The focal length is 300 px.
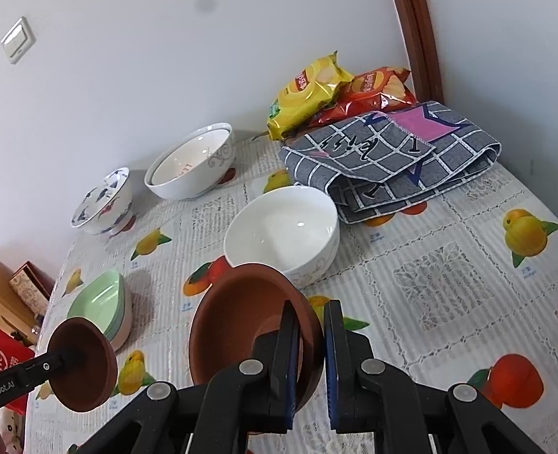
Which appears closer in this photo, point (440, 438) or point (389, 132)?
point (440, 438)

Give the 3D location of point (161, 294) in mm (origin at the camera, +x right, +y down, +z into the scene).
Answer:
(-167, 93, 390)

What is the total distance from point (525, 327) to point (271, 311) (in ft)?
0.736

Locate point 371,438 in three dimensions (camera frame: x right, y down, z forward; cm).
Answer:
(6.7, 16.6, 18.2)

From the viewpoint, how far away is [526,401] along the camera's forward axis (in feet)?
0.458

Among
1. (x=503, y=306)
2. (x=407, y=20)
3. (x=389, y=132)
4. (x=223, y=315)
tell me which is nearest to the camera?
(x=223, y=315)

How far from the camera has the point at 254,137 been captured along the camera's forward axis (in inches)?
24.62

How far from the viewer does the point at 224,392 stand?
0.068 meters

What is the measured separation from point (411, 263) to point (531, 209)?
0.164 m

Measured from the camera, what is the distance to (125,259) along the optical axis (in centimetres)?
48.6

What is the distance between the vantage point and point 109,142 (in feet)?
1.967

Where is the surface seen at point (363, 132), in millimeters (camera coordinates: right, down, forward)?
(118, -135, 397)

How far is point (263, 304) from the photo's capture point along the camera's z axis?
130 millimetres

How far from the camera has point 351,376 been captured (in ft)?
0.244

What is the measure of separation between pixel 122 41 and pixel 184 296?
52.5cm

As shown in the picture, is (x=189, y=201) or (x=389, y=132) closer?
(x=389, y=132)

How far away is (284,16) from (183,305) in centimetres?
55.4

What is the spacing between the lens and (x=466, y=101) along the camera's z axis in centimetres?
48.8

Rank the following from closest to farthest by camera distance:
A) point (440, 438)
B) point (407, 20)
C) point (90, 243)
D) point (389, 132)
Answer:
point (440, 438) < point (389, 132) < point (407, 20) < point (90, 243)

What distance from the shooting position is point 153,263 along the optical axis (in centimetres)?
44.8

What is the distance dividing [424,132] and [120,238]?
1.913 ft

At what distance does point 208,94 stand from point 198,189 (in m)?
0.229

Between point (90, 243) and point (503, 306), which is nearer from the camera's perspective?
point (503, 306)
